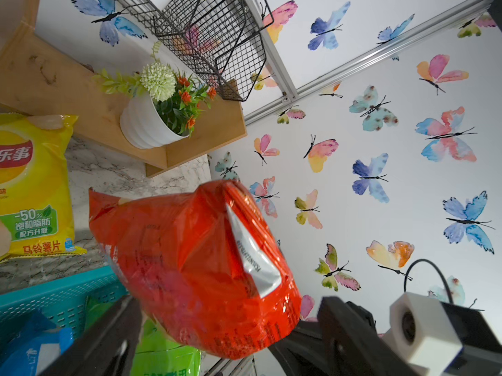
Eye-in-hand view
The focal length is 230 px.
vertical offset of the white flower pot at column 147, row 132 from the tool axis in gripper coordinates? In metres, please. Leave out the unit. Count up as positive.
-0.049

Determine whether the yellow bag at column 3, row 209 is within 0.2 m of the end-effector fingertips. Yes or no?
No.

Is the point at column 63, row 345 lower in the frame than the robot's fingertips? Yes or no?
Yes.

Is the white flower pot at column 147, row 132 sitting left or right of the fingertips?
left

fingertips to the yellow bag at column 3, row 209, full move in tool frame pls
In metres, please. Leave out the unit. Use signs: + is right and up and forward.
[-0.271, -0.070, 0.167]

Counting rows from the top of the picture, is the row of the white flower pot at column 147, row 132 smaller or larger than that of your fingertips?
Smaller.

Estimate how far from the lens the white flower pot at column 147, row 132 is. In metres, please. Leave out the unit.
0.464

